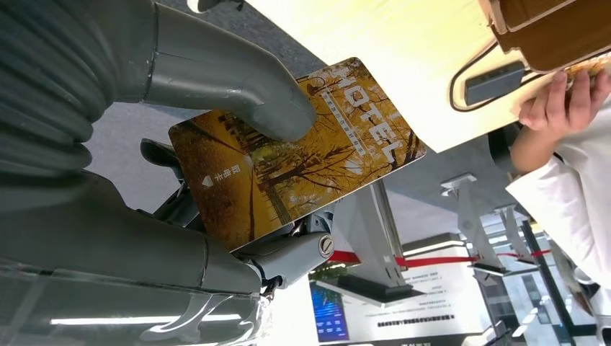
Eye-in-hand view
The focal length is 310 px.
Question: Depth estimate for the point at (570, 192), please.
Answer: Approximately 62.3 cm.

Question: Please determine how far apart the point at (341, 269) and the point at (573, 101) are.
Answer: Approximately 122.9 cm.

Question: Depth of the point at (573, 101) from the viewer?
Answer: Approximately 44.6 cm.

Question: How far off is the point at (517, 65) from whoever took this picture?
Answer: Approximately 40.7 cm.

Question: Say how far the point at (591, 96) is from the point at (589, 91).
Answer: Approximately 1.1 cm.

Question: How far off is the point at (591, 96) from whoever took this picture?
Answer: Approximately 43.4 cm.

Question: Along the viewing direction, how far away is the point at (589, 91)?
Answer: Approximately 43.0 cm.

